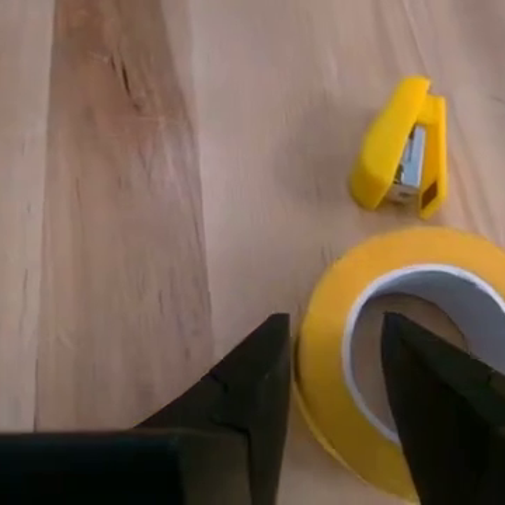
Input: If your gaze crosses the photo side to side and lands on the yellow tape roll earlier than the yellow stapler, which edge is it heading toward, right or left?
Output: right
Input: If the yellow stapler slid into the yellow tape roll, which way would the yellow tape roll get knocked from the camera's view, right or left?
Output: left
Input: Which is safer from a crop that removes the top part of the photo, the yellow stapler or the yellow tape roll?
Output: the yellow tape roll
